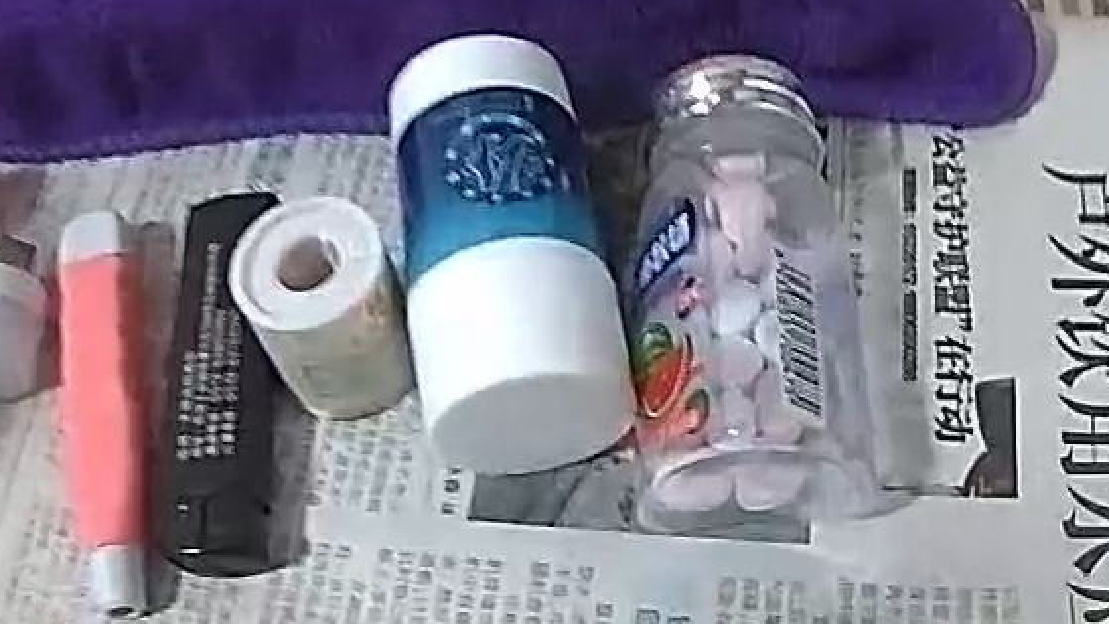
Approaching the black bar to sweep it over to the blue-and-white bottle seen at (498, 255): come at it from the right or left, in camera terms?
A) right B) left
B
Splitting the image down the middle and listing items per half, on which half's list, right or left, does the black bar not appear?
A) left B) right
B
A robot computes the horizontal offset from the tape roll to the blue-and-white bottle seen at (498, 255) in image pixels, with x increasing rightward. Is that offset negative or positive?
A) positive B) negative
A
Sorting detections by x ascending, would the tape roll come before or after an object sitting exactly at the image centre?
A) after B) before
B
